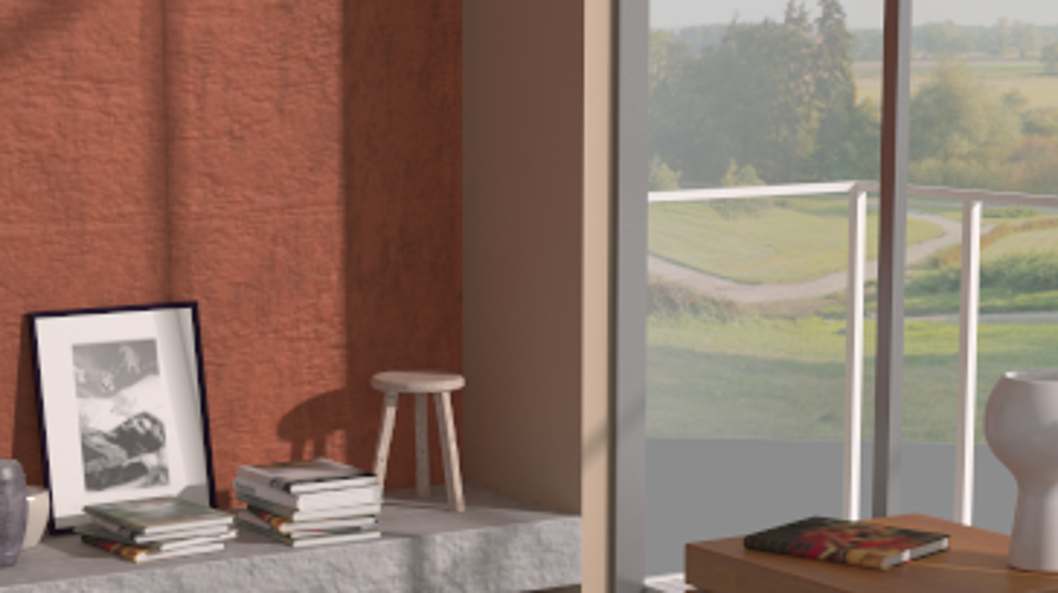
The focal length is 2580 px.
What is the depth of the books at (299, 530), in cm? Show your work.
Endpoints: (238, 521), (380, 529)
Physical size: about 35.4 cm
Size in pixels = sqrt((380 - 238)^2 + (529 - 521)^2) = 142 px
Depth = focal length * physical size / size in pixels = 2580 * 35.4 / 142 = 643.2 cm
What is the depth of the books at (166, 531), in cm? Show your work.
Endpoints: (78, 523), (232, 529)
Physical size: about 37.4 cm
Size in pixels = sqrt((232 - 78)^2 + (529 - 523)^2) = 154 px
Depth = focal length * physical size / size in pixels = 2580 * 37.4 / 154 = 626.6 cm
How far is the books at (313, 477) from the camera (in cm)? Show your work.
Endpoints: (233, 483), (363, 471)
Physical size: about 32.4 cm
Size in pixels = sqrt((363 - 233)^2 + (483 - 471)^2) = 131 px
Depth = focal length * physical size / size in pixels = 2580 * 32.4 / 131 = 638.1 cm
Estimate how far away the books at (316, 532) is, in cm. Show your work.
Endpoints: (235, 527), (380, 534)
Physical size: about 36.2 cm
Size in pixels = sqrt((380 - 235)^2 + (534 - 527)^2) = 145 px
Depth = focal length * physical size / size in pixels = 2580 * 36.2 / 145 = 644.1 cm
